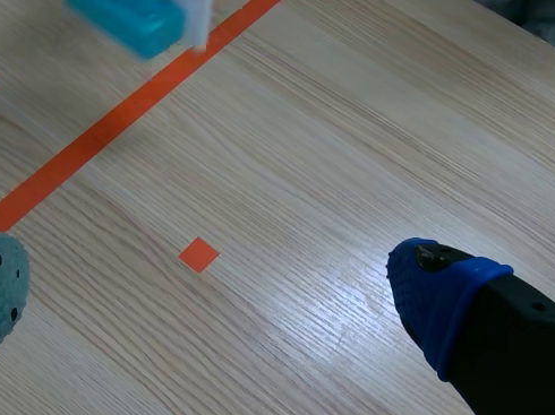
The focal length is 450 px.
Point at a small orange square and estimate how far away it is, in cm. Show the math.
Location: (198, 254)
Edge pixels: (188, 265), (209, 244)
Apparent span = sqrt((209 - 188)^2 + (265 - 244)^2) = 30 px
Physical span ≈ 2.0 cm
Depth = focal length * physical span / apparent span = 450 * 2.0 / 30 = 30.0 cm
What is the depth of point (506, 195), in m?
0.353
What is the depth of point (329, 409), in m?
0.269
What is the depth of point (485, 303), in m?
0.081
